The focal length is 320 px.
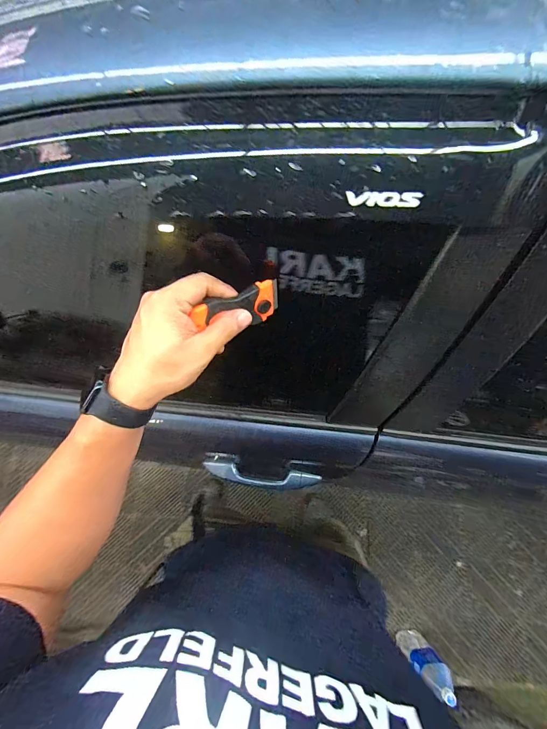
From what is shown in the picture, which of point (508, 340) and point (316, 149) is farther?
point (508, 340)

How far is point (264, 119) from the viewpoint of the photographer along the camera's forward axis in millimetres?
241

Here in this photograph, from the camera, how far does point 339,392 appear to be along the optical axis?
0.676m

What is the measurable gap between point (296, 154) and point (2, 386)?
142.2cm

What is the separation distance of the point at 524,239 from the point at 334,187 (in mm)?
169

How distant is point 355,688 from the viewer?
0.813ft

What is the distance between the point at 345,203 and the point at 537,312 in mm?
224

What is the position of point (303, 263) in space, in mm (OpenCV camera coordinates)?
(60, -201, 632)

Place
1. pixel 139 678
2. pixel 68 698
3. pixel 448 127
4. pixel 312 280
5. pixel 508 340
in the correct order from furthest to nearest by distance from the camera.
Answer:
pixel 312 280 → pixel 508 340 → pixel 68 698 → pixel 448 127 → pixel 139 678

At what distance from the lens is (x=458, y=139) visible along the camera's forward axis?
0.229 m

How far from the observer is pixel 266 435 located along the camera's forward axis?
0.693m

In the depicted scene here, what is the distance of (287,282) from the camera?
2.066 ft

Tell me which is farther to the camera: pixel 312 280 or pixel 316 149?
pixel 312 280

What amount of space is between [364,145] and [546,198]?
0.492ft

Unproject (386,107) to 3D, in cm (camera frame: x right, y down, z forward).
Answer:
(8.1, -18.4, 22.9)

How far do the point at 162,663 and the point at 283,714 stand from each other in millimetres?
89

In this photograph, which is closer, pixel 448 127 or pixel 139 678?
pixel 139 678

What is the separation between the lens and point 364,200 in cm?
25.2

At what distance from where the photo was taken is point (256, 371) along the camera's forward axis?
66.8 cm

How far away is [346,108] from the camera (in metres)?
0.232

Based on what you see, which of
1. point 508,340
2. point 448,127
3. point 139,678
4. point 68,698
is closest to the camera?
point 139,678

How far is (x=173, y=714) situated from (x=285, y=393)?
1.732 ft

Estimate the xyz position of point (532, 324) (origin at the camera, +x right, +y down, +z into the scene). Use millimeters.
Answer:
(262, -41, 322)
